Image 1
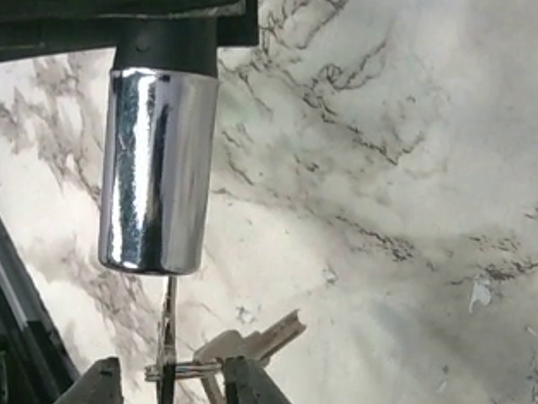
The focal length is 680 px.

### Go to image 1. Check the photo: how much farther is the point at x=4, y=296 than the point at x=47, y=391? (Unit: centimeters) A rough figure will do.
roughly 7 cm

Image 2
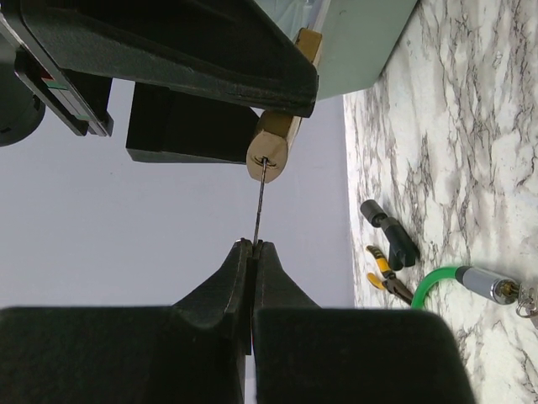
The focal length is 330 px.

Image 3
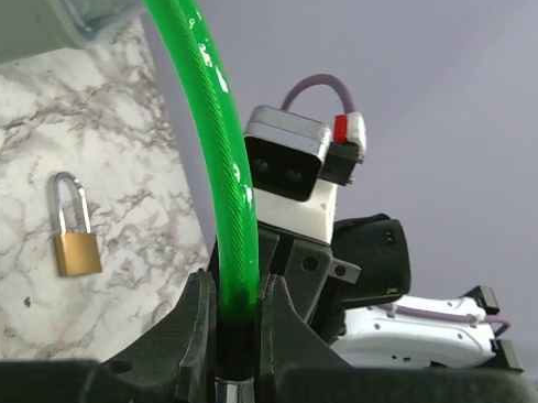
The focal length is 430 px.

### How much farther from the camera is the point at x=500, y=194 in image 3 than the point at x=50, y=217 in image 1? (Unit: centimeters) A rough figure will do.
34 cm

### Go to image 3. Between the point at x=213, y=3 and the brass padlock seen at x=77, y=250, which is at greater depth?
the point at x=213, y=3

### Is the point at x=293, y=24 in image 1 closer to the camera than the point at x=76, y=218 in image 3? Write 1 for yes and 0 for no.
1

